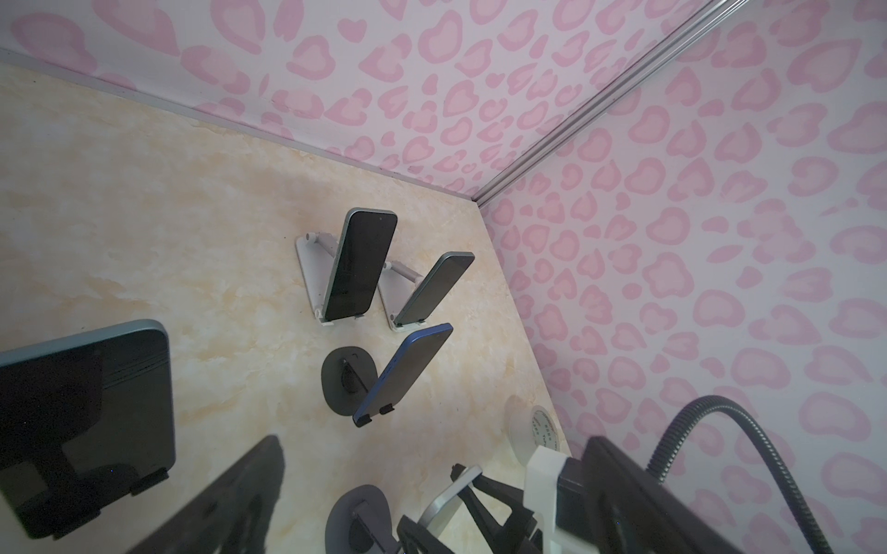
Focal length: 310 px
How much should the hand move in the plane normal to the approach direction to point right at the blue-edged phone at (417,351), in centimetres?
Shift 1.6 centimetres left and 11.9 centimetres down.
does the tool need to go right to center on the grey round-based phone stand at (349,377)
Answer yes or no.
no
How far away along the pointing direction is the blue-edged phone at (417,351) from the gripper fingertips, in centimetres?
18.8 centimetres from the fingertips.
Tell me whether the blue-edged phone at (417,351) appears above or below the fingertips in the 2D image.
The blue-edged phone at (417,351) appears above the fingertips in the 2D image.
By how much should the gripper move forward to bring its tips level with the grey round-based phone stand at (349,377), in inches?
Roughly 9.7 inches ahead of the tips.
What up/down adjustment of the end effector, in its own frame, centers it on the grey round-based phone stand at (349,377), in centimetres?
Shift 20.8 centimetres down.
